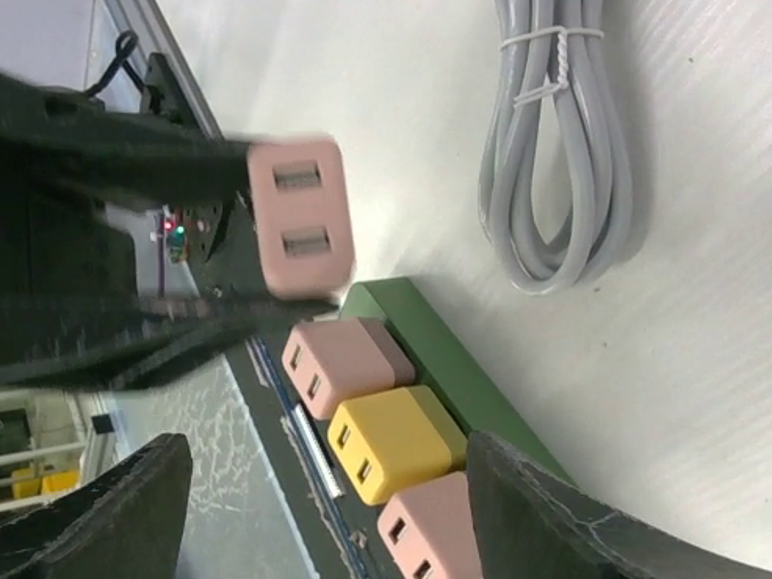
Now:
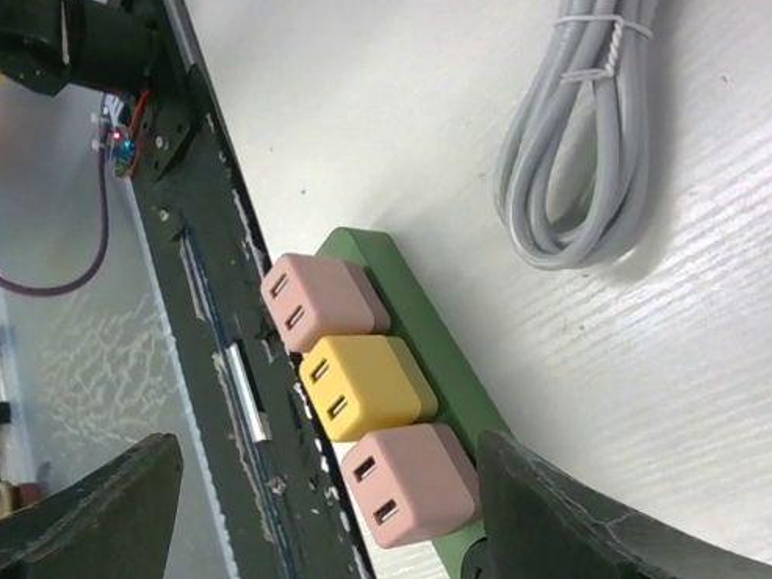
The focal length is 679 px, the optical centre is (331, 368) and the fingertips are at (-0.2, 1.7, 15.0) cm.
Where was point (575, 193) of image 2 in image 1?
[565, 211]
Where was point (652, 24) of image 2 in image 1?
[601, 22]
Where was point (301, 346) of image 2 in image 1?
[325, 413]
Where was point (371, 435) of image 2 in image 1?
[397, 496]
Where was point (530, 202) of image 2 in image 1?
[514, 229]
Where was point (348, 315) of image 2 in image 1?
[364, 374]
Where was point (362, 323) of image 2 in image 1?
[381, 379]
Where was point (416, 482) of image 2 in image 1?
[446, 538]
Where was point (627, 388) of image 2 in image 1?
[663, 402]
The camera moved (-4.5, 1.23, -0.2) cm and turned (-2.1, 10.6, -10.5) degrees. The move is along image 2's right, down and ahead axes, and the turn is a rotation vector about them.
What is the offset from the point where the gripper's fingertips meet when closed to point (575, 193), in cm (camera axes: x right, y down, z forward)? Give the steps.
Same point in image 1: (565, 211)
Lens distortion: small
Without the rotation = (565, 211) rotated by (2.1, -10.6, 10.5) degrees = (459, 225)
Parallax in x = 459 - 575 = -116 px
Pixels from centre = 459 - 331 = 128 px
Depth = (focal length × move right - pixels from centre × move ahead) / parallax = (679 × (-4.5) - 128 × (-0.2)) / (-116) = (-3055.5 - (-25.6)) / (-116) = -3029.9 / (-116) = 26.1 cm
Right of the camera = (x - centre x) × depth / focal length = (575 - 331) × 26.1 / 679 = 9.4 cm
Down from the camera = (y - centre y) × depth / focal length = (193 - 368) × 26.1 / 679 = -6.7 cm
From the fingertips = (right, down, depth) - fingertips = (9.4, -6.7, 26.1) - (-0.2, 1.7, 15.0) = (9.6, -8.4, 11.1) cm
Between the fingers? no
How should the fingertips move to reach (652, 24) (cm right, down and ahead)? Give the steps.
Same point in image 1: (601, 22)
Lens distortion: small
Without the rotation = (601, 22) rotated by (2.1, -10.6, 10.5) degrees = (525, 55)
Parallax in x = 525 - 652 = -127 px
Pixels from centre = 525 - 331 = 194 px
Depth = (focal length × move right - pixels from centre × move ahead) / parallax = (679 × (-4.5) - 194 × (-0.2)) / (-127) = (-3055.5 - (-38.8)) / (-127) = -3016.7 / (-127) = 23.8 cm
Right of the camera ≈ 11.4 cm
Down from the camera ≈ -12.2 cm
From the fingertips = (right, down, depth) - fingertips = (11.4, -12.2, 23.8) - (-0.2, 1.7, 15.0) = (11.6, -13.9, 8.8) cm
Between the fingers? no
